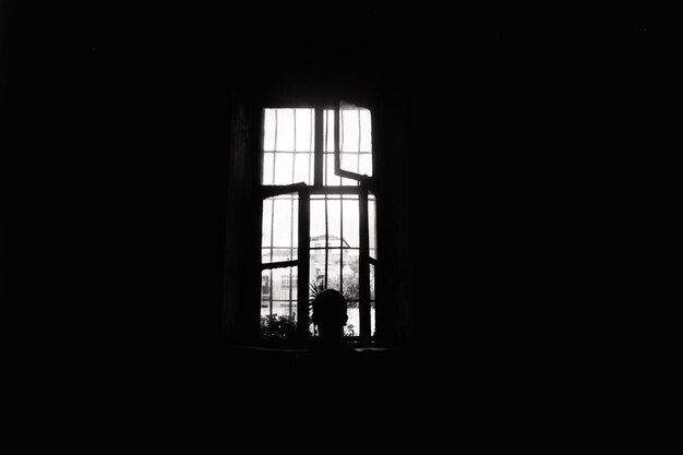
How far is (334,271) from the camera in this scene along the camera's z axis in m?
2.58

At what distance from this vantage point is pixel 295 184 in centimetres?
247

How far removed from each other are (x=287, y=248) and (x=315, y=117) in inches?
35.5

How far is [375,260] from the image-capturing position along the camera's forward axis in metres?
2.46

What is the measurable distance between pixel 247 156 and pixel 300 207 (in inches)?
19.7

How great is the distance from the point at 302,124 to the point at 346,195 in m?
0.66

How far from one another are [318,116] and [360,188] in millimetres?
581

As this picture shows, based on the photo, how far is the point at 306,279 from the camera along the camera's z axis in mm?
2217

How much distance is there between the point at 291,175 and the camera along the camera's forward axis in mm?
2809

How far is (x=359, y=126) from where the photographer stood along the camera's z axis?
9.42 ft

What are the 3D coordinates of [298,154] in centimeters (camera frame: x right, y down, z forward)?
(-32, -54, 288)

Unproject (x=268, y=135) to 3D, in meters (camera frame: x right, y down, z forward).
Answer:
(-0.53, -0.67, 2.86)

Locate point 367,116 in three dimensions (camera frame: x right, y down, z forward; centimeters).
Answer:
(19, -82, 287)

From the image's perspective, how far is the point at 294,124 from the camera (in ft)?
9.52

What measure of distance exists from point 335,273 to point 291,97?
4.13 feet

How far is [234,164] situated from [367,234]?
0.87 meters

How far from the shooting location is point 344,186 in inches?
106

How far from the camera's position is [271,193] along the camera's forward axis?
2637mm
